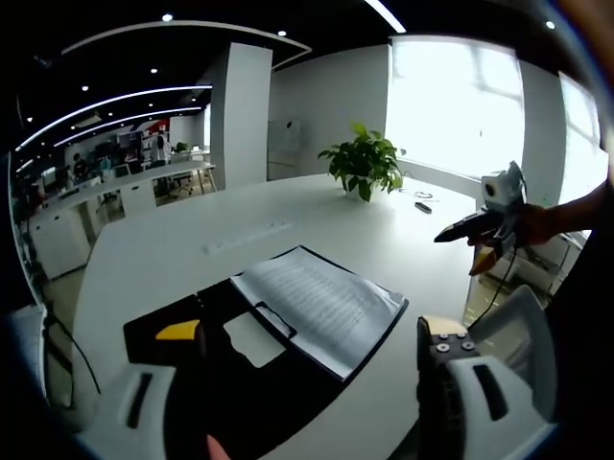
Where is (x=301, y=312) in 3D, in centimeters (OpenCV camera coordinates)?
(-1.5, 14.3, 32.5)

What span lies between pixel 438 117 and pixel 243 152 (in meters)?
2.640

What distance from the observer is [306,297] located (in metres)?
0.359

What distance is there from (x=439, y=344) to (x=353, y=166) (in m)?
0.864

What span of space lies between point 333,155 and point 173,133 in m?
7.074

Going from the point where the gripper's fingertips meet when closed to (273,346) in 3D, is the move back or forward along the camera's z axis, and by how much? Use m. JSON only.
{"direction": "forward", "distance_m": 0.152}

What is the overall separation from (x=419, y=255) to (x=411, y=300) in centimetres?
20.4

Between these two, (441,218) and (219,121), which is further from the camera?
(219,121)

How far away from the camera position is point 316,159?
304.7 centimetres

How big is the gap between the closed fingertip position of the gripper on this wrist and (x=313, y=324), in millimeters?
211

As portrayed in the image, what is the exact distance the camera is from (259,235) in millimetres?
598

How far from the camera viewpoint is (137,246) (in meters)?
0.480

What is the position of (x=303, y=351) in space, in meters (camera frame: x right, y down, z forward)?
(-0.010, 0.178, 0.258)

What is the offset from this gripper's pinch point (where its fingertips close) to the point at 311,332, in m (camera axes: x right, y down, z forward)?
(-0.002, 0.104, 0.175)

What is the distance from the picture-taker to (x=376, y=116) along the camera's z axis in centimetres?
222.4

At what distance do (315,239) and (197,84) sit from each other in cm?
560.8

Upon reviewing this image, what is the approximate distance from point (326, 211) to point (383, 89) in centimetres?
227.6

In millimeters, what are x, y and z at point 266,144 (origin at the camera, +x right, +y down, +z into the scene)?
(-681, -1322, 2889)

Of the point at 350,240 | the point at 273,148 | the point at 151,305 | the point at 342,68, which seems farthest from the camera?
the point at 273,148

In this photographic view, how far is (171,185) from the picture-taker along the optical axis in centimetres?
351.6

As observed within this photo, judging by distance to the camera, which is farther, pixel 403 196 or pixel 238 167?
pixel 238 167

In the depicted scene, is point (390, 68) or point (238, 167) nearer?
point (390, 68)

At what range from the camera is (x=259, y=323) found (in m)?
0.306

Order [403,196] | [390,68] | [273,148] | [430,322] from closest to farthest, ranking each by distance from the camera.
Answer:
[430,322]
[403,196]
[390,68]
[273,148]

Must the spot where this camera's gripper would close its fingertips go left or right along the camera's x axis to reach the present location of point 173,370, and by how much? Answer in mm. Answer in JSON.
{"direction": "left", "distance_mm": 54}

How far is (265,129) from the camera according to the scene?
2.758 m

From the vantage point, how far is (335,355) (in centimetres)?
25.3
